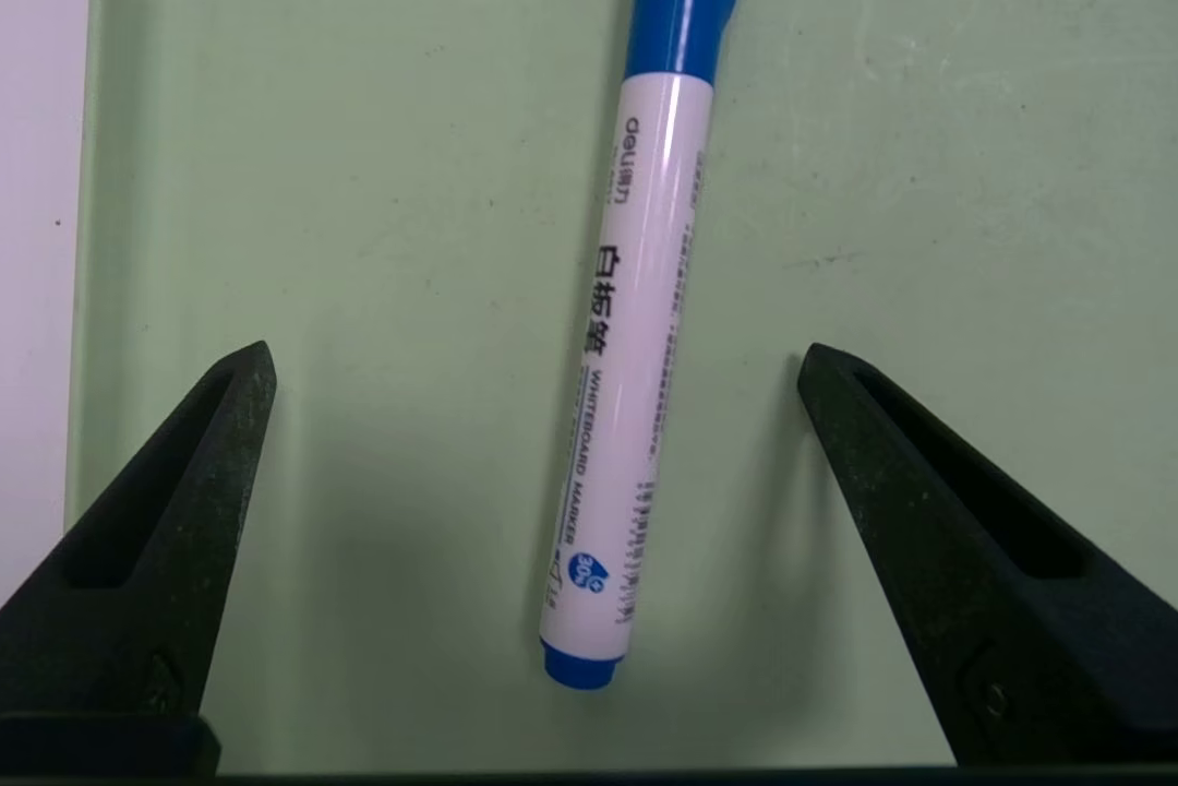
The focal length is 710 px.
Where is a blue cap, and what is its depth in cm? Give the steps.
Pixel: (676, 38)
Endpoints: (630, 35), (719, 42)
Size in the image = √((719 - 630)² + (42 - 35)²) = 89 px
Real size ≈ 1.4 cm
Distance from the camera = focal length × real size / size in the image = 710 × 1.4 / 89 = 11.2 cm
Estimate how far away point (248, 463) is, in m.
0.110
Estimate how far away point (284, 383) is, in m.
0.140
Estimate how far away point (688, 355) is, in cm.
12.5
